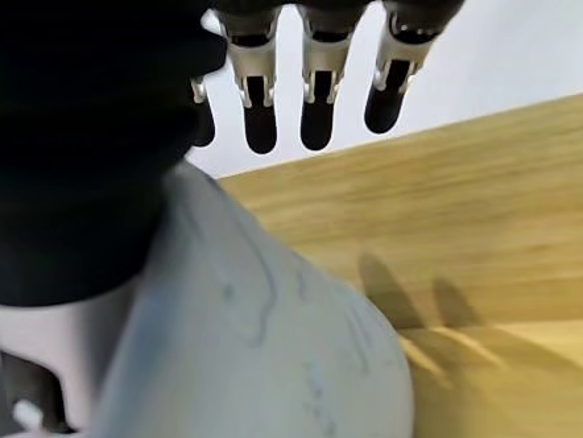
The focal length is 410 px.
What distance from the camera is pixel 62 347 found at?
0.06 metres

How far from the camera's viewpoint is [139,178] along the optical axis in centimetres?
5.5

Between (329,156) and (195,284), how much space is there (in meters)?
0.11

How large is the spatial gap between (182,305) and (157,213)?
0.60 inches

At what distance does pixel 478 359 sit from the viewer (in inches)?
5.02

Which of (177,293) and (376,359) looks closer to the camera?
(177,293)

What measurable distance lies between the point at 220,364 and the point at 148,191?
2.9 cm

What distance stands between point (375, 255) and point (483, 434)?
7.4cm

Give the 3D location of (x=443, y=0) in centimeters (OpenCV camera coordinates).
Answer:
(2.6, -3.8, 7.5)

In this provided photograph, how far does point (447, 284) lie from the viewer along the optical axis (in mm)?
153

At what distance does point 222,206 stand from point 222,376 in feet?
0.10

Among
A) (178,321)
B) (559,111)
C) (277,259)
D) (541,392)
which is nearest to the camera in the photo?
(178,321)

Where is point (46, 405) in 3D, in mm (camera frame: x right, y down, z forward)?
(-39, 30, 61)

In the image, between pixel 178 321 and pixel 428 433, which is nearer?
pixel 178 321

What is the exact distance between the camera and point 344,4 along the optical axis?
2.83 inches

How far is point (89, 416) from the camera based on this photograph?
0.202ft

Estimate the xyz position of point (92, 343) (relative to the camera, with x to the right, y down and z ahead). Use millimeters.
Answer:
(-30, 19, 58)

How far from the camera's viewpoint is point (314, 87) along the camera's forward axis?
0.455 ft

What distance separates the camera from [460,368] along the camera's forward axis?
124 millimetres

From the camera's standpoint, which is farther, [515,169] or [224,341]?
[515,169]

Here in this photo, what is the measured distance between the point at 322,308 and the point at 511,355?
70 mm

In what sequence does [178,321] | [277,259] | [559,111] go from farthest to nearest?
[559,111] → [277,259] → [178,321]

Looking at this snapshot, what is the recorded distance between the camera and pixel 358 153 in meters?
0.17
